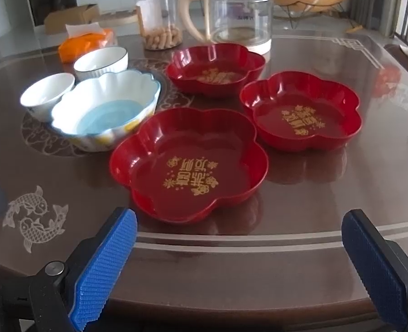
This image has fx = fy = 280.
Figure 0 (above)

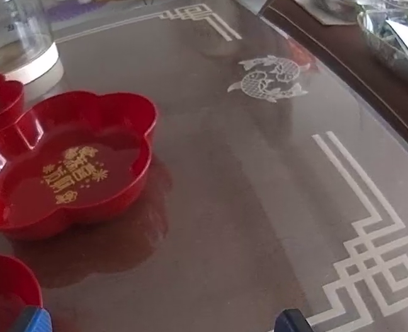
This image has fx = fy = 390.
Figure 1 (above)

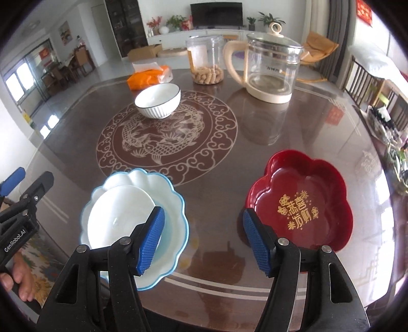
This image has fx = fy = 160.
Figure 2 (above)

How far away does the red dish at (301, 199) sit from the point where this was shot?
approx. 20.6 centimetres
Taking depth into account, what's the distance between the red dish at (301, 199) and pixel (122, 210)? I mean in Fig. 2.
approx. 26.8 centimetres
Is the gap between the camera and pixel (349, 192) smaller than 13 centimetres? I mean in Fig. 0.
nope
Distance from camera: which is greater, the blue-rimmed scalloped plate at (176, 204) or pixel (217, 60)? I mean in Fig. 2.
pixel (217, 60)
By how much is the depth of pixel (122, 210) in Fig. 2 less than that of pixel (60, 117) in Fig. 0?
18.3 centimetres
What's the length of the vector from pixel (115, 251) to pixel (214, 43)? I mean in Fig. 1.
approx. 34.3 centimetres
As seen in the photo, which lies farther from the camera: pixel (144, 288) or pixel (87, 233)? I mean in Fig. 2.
pixel (87, 233)
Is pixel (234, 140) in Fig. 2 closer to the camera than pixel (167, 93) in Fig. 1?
yep
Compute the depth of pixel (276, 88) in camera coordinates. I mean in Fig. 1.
approx. 41.5 centimetres
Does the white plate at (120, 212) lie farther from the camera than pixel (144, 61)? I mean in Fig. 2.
nope
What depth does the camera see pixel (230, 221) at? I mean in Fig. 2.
approx. 22.3 centimetres
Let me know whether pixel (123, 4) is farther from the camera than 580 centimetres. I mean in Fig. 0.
nope
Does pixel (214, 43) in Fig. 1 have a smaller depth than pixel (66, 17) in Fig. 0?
yep
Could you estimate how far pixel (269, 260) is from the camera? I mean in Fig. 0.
approx. 25.2 centimetres
